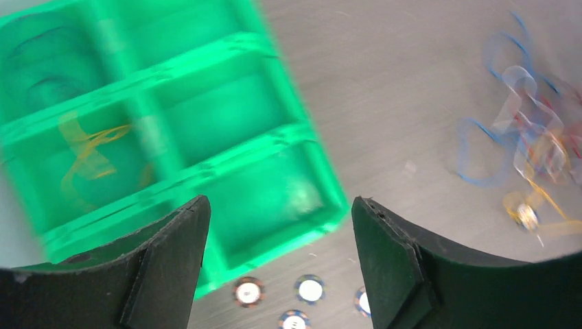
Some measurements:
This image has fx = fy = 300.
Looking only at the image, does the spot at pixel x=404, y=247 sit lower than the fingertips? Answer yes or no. Yes.
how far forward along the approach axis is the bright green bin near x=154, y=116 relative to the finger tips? About 170 millimetres.
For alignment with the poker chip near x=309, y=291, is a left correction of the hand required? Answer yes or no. No.
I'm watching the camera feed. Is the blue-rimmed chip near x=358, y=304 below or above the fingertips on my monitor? Below.
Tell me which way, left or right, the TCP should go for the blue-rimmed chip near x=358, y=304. Right.
